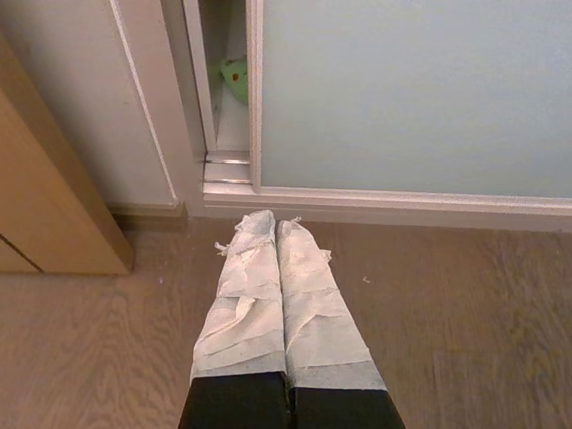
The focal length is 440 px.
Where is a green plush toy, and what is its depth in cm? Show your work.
Location: (233, 68)
Opposite edges: (233, 59), (234, 97)
Size in pixels = √((234 − 233)² + (97 − 59)²) = 38 px
Physical size ≈ 6.4 cm
Distance = focal length × physical size ÷ size in pixels = 440 × 6.4 ÷ 38 = 74.1 cm
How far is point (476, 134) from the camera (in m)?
0.597
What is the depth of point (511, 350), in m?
0.695
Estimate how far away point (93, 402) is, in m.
0.686
